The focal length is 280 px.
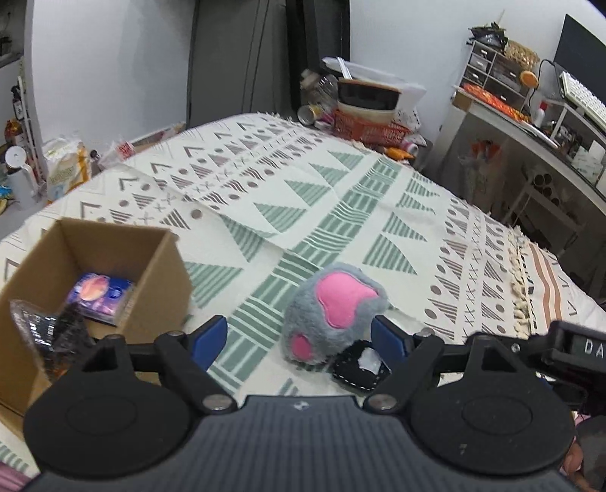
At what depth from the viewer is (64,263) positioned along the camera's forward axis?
229 mm

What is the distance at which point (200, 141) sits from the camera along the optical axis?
0.531 metres

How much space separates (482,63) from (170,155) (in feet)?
2.933

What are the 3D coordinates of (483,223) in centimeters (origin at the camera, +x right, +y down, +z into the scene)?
(37.6, -6.0, 49.0)

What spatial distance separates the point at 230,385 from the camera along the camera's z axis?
222 millimetres

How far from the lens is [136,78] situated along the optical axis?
41.35 inches

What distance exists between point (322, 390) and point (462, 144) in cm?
96.5

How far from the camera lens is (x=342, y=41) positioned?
0.832 meters

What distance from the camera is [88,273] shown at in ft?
0.824

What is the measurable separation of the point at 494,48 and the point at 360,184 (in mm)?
699

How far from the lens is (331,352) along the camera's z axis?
223mm

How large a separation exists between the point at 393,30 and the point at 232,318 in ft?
3.539

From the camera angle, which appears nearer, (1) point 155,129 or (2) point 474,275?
(2) point 474,275

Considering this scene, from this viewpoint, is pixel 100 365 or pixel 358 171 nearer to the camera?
pixel 100 365

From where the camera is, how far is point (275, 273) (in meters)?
0.323

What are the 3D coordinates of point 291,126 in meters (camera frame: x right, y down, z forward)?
(-0.023, -0.308, 0.647)

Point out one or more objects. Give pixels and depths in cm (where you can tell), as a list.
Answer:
- keyboard (580,98)
- black stitched pouch (358,369): 23.4 cm
- patterned bedspread (303,197): 44.7 cm
- open cardboard box (155,287): 18.8 cm
- dark crinkly bag (49,333)
- orange basket (369,129): 62.6 cm

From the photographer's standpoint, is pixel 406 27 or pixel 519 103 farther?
pixel 406 27
